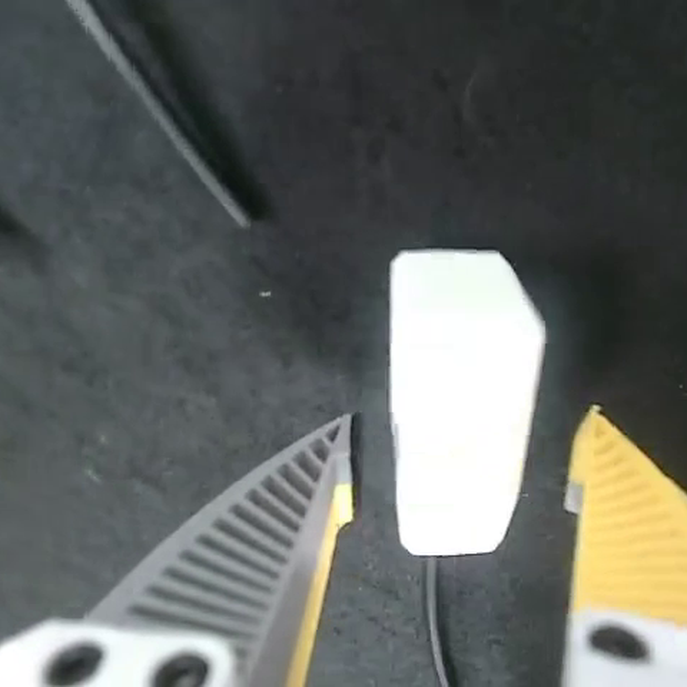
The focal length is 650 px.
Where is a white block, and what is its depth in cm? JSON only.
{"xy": [467, 344], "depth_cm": 10.0}
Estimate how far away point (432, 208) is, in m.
0.121
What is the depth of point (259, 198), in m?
0.122
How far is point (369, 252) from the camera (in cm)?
12.5
